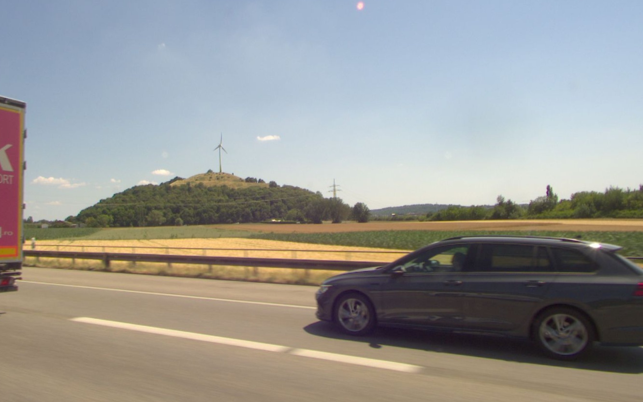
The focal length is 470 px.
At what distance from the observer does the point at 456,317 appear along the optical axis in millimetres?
6450

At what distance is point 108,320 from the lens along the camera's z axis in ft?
25.9

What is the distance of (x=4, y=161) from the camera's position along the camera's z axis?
7660 millimetres

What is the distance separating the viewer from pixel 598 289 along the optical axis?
585cm

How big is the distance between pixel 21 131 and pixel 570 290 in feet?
28.8

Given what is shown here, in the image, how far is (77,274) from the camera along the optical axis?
1678 cm

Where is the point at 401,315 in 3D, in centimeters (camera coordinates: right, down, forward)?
(111, 156, 681)

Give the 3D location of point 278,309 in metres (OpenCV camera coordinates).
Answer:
(-0.88, 2.11, 9.45)

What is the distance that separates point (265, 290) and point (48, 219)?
20.5 ft

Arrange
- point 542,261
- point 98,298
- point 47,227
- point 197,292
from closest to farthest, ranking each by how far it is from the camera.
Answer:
point 542,261
point 47,227
point 98,298
point 197,292

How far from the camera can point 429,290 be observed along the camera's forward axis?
664cm

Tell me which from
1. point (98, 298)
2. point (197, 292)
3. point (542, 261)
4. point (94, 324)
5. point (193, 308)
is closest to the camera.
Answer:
point (542, 261)

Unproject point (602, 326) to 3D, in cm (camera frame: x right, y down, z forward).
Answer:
(327, 143, 590)

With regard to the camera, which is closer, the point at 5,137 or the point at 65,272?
the point at 5,137

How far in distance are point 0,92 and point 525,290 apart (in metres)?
8.53

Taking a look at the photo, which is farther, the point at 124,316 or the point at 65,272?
the point at 65,272

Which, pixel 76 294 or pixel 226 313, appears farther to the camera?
pixel 76 294

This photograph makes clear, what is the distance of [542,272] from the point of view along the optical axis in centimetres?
625

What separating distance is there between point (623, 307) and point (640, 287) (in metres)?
0.28

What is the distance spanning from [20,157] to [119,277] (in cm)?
881

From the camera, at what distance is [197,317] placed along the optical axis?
8.29m

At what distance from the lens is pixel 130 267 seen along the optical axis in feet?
60.4

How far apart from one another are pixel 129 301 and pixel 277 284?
5.35 metres
